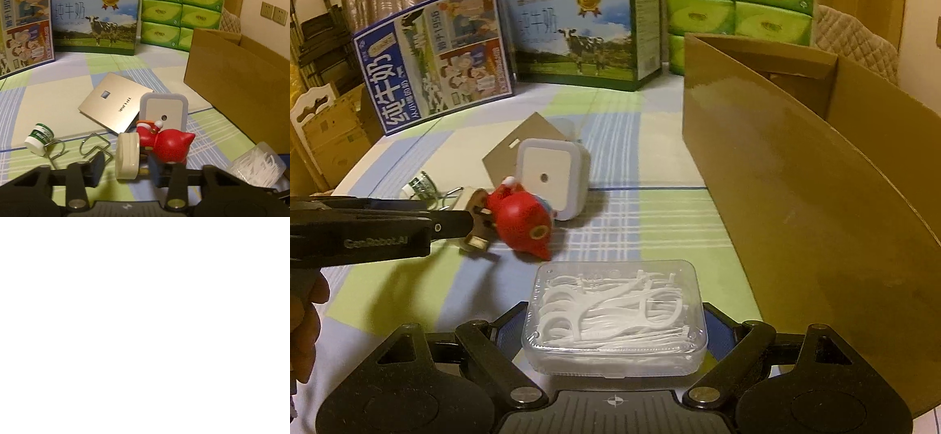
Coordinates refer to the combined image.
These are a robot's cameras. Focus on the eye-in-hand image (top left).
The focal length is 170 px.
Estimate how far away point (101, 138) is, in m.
0.228
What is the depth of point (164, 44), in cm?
53.2
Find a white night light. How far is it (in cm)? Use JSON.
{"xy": [163, 108], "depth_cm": 21.4}
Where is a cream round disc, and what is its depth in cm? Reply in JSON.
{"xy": [127, 155], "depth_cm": 16.4}
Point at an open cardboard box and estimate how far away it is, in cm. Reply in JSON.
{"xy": [245, 79], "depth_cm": 21.6}
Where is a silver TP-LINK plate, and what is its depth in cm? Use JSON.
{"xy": [114, 104], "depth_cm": 25.0}
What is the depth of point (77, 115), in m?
0.259
